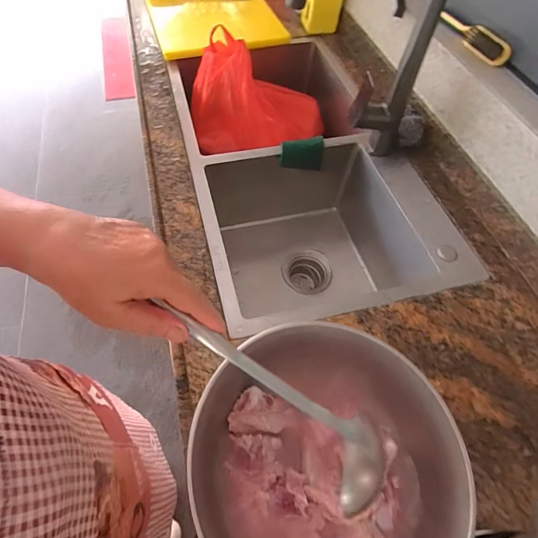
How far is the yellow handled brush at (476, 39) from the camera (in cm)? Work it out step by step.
Edge pixels: (441, 12), (508, 62)
Actual size parallel to the image plane ≈ 17.1 cm
Apparent size = √((508 - 441)² + (62 - 12)²) = 84 px
Focal length ≈ 370 px
Depth = focal length · actual size / apparent size = 370 · 17.1 / 84 = 75.3 cm
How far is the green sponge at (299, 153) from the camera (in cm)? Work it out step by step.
Edge pixels: (279, 154), (323, 154)
Actual size parallel to the image plane ≈ 9.8 cm
Apparent size = 323 - 279 = 44 px
Depth = focal length · actual size / apparent size = 370 · 9.8 / 44 = 82.4 cm
